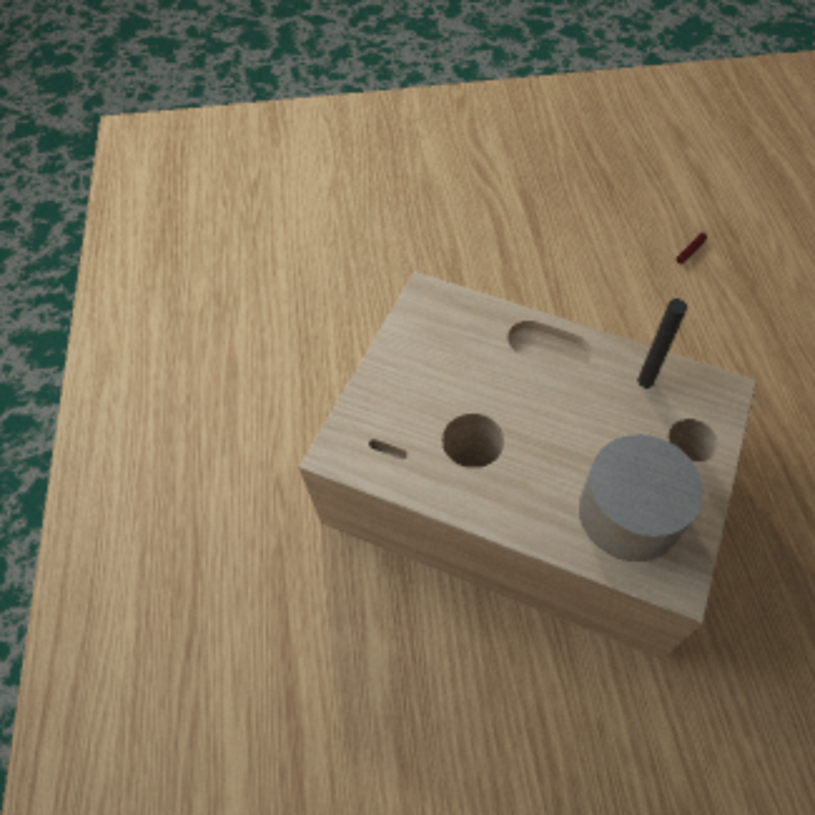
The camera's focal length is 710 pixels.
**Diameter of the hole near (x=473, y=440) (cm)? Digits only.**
2.9

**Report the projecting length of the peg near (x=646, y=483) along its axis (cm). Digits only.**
3.0

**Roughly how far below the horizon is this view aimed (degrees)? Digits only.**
58

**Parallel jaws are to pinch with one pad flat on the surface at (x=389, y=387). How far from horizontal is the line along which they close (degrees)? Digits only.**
90

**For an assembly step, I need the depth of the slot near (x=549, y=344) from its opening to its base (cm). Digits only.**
0.7

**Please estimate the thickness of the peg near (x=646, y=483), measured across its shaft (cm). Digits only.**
4.6

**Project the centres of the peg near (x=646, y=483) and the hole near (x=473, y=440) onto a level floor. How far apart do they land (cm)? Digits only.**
7.8

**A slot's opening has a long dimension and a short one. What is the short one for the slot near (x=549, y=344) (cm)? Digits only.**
2.3

